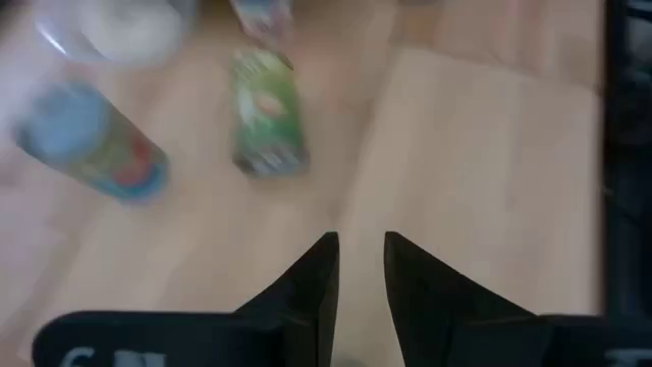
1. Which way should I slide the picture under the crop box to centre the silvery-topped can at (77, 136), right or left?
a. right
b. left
a. right
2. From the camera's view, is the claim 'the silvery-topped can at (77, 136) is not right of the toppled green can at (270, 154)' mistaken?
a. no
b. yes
a. no
